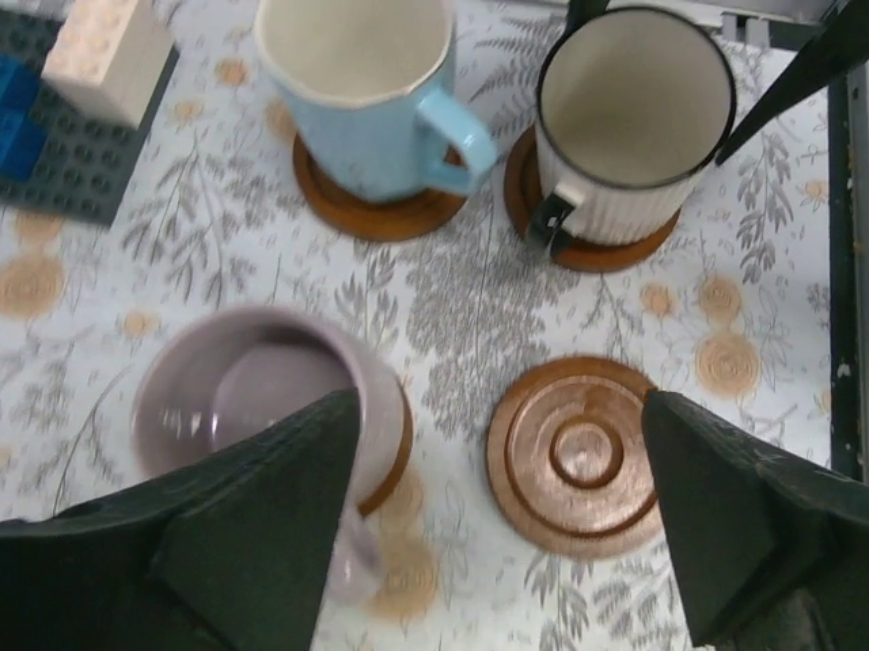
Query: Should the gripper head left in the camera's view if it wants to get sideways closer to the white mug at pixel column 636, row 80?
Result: no
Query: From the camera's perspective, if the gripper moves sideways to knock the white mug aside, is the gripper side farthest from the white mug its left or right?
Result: left
